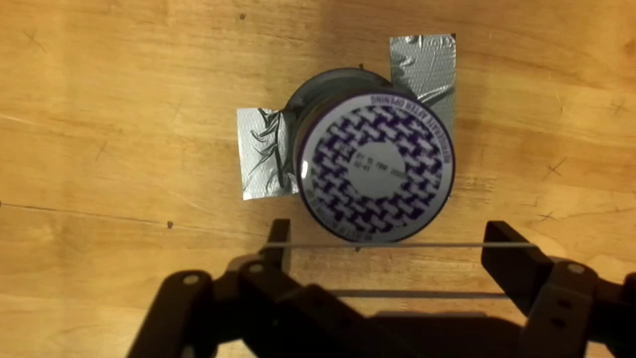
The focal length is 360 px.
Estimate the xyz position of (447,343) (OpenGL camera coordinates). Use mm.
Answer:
(30, -38, -85)

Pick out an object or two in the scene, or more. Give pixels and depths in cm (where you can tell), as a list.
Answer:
- thin rubber band (462, 244)
- purple-and-white lid (378, 168): 14.5 cm

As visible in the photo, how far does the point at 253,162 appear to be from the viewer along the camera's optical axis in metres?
0.281

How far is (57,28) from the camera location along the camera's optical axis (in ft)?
0.845

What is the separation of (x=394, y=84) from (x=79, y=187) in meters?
0.256

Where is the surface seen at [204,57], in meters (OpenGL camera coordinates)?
(-0.083, 0.089, -0.264)

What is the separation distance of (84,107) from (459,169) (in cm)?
28.9

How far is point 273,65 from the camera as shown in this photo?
0.874ft

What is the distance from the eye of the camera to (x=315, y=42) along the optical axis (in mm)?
264

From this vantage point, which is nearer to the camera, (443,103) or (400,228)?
(400,228)

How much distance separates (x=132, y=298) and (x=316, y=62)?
0.251 meters

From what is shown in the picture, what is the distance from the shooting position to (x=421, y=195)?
14.8 cm

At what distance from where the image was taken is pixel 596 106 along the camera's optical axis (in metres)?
0.277

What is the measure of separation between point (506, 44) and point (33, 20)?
1.108 ft

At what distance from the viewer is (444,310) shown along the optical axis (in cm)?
31.6

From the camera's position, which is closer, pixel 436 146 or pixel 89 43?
pixel 436 146

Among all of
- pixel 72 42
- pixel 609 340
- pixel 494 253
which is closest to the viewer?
pixel 609 340

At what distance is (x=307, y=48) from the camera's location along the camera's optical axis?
264mm
